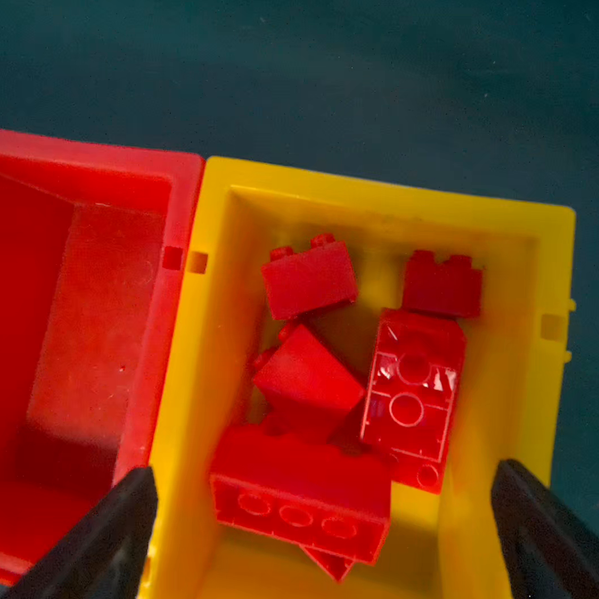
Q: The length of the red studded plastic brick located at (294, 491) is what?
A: 6.2cm
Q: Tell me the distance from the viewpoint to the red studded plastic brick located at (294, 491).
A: 12.9cm
